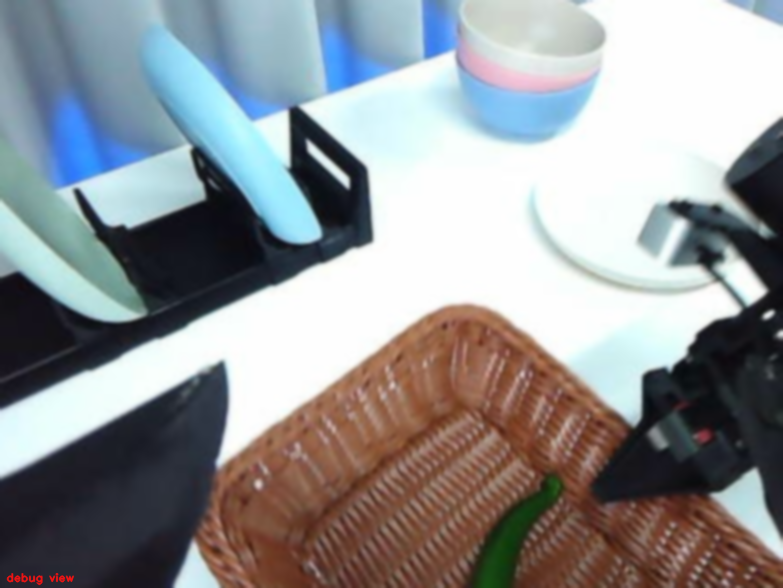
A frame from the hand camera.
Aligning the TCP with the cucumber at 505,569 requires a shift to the right.
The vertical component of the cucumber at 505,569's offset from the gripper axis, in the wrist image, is 26.6 cm down.
